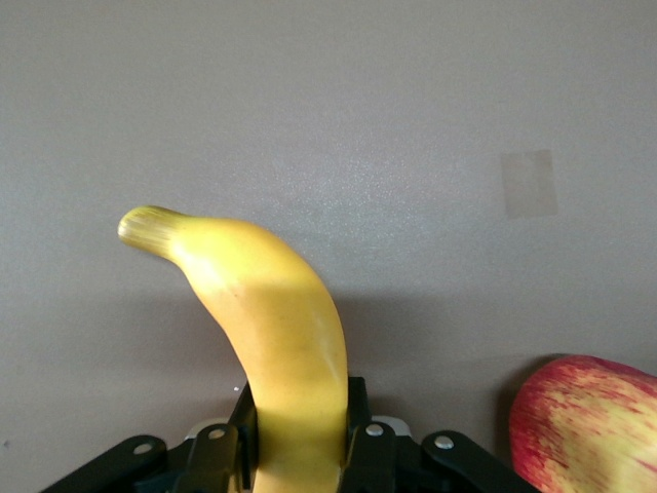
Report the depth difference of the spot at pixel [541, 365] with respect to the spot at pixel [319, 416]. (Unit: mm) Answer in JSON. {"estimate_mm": 46}
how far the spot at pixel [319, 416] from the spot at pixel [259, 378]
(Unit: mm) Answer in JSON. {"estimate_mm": 23}
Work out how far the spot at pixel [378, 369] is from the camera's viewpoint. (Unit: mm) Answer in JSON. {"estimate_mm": 170}
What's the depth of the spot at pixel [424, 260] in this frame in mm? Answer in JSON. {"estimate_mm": 171}
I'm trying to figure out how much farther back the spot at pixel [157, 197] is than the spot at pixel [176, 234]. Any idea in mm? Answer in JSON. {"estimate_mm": 29}
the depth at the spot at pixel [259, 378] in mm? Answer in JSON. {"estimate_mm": 127}
